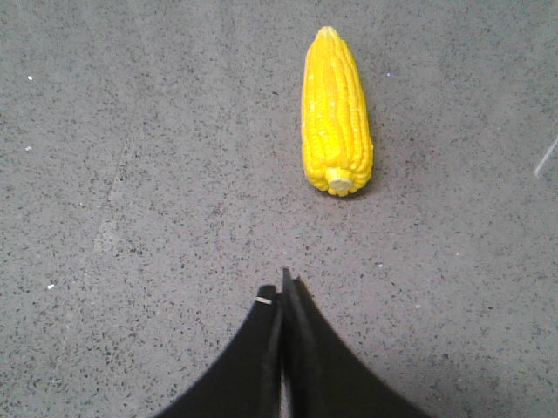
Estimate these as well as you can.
> Check: point (x=78, y=309) nearer than 4.9in to camera? (yes/no)
no
> how far away is point (x=294, y=300) from the camera in this shot
3.9in
> how far point (x=65, y=152) from point (x=476, y=154)
12.9in
> Estimate depth: point (x=363, y=302).
10.8in
> Which has the larger depth value, point (x=476, y=154) or point (x=289, y=294)?
point (x=476, y=154)
> Point (x=65, y=152) or point (x=406, y=239): which one is nearer the camera?
point (x=406, y=239)
> How far from point (x=363, y=302) is point (x=289, y=294)?
7.2in
> So how far is point (x=294, y=300) from point (x=78, y=309)?
8.8in
